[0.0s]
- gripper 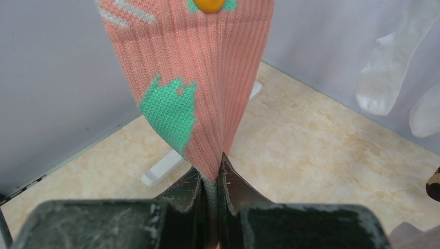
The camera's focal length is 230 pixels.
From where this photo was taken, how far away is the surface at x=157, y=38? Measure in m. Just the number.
0.079
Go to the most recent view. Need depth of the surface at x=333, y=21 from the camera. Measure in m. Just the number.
0.507
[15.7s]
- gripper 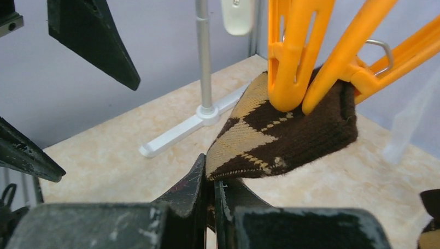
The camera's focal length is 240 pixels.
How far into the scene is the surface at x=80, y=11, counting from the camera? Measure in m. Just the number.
0.156
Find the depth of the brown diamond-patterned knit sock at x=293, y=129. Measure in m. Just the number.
0.084
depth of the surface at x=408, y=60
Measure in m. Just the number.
0.079
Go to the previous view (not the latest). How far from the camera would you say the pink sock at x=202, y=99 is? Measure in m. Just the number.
0.090
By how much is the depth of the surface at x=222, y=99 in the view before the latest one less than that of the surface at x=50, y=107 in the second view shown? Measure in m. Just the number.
0.461
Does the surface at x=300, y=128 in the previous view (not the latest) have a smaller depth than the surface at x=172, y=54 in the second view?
Yes.
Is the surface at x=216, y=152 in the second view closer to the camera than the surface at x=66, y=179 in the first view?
Yes.
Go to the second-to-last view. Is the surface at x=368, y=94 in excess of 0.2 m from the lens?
Yes.
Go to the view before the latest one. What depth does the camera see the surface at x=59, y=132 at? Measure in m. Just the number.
0.495
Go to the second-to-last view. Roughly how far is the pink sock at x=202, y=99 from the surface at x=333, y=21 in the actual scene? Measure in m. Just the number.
0.544
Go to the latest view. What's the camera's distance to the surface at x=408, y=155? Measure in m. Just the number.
0.506
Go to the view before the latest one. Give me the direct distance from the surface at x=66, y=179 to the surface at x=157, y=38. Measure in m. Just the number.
0.498
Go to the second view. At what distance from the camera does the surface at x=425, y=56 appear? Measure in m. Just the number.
0.075
